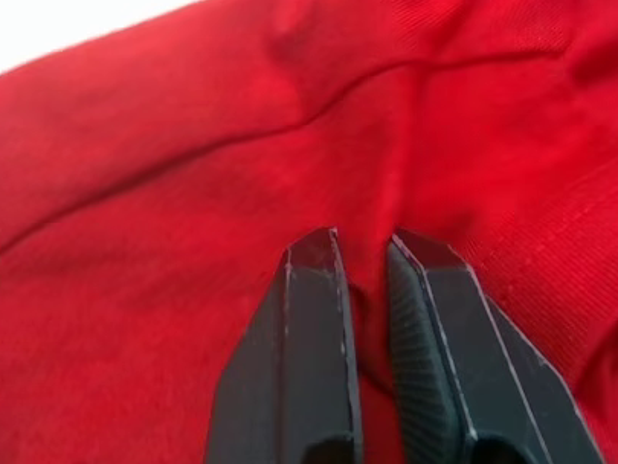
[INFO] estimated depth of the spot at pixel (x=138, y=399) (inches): 4
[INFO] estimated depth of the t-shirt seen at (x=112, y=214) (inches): 4
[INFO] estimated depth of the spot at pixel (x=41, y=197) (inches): 4
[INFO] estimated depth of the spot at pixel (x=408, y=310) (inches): 3
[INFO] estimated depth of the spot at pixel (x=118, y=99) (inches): 4
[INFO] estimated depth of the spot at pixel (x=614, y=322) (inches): 3
